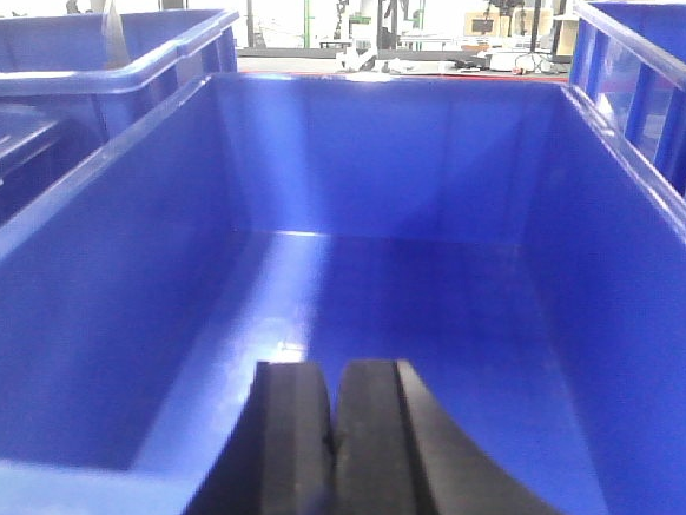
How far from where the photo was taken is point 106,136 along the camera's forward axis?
49.0cm

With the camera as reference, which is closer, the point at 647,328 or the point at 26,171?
the point at 647,328

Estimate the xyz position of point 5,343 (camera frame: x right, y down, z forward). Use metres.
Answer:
(-0.160, 0.041, 0.276)

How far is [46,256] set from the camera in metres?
0.307

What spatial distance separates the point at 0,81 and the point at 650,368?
51.9 centimetres

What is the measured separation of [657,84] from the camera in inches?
25.74

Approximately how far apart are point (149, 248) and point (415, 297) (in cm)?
23.8

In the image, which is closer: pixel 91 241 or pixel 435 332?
pixel 91 241

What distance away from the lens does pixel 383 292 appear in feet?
1.774

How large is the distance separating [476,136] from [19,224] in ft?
1.352

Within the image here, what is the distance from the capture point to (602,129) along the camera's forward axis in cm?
44.6

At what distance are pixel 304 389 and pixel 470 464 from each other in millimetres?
31

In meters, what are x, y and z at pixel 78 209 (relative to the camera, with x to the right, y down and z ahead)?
(-0.153, -0.028, 0.336)

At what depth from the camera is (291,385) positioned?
0.333 feet

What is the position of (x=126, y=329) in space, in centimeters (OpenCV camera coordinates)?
(-14.7, 4.9, 39.6)

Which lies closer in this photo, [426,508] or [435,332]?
[426,508]

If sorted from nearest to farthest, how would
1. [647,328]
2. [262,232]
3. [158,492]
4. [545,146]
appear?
1. [158,492]
2. [647,328]
3. [545,146]
4. [262,232]

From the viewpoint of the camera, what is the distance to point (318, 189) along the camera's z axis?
1.997 feet

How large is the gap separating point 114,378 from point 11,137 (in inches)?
7.77

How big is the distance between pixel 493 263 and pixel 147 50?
530 millimetres

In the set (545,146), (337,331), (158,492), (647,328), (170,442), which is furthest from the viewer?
(545,146)

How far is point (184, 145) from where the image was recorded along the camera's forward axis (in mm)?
497

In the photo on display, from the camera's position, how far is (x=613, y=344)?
0.371 m
